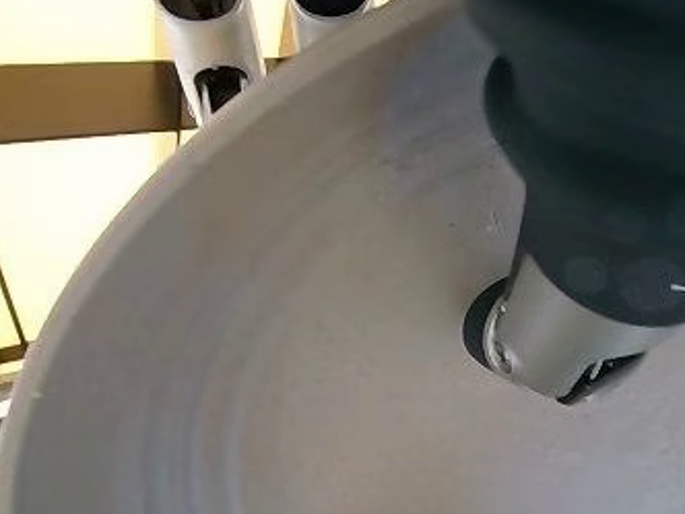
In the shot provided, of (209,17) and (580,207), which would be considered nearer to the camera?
(580,207)

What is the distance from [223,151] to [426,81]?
29 millimetres

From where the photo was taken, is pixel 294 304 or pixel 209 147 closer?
pixel 209 147

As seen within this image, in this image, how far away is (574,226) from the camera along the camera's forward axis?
2.80 inches

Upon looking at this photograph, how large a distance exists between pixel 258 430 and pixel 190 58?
0.076m

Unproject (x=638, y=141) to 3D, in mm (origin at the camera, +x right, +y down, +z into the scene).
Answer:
(28, -11, 60)

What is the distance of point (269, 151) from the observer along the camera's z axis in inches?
3.50

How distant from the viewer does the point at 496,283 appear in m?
0.124

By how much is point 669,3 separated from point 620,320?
43 millimetres

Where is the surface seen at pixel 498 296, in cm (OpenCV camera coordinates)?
(3.0, 0.8, 12.3)

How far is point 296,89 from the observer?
0.270 ft

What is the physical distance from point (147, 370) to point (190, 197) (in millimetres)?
35

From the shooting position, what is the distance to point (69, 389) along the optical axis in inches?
4.00

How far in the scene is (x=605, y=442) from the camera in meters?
0.150

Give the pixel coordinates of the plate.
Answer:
[339,510]

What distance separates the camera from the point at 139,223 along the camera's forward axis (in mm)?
90

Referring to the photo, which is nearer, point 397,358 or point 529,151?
point 529,151

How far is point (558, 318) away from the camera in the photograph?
0.286 ft
